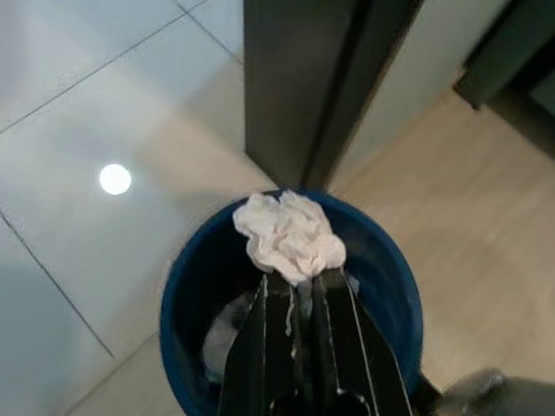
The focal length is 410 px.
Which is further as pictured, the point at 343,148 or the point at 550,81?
the point at 550,81

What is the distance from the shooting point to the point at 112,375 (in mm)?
646

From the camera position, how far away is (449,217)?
2.615 feet

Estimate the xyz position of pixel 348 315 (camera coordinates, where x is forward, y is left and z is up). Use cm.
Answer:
(8.1, -1.4, -2.1)

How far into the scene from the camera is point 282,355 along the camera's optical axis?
0.07 meters

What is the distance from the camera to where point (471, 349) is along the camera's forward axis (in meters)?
0.71

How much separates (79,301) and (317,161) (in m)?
0.47

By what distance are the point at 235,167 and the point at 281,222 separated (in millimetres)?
714

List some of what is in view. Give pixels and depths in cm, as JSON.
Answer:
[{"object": "blue bin", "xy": [384, 271], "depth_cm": 44.3}]

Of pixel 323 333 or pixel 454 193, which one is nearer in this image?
pixel 323 333

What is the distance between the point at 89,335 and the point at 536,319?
77.9cm

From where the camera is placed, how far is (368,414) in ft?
0.21

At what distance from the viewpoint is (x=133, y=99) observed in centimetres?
82.4

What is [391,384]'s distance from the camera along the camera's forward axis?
69mm

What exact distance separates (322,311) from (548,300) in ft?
2.79

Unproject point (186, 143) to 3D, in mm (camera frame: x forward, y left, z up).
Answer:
(810, 182, 130)

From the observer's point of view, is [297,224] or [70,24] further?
[70,24]

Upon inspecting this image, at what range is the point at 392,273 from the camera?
0.43 metres
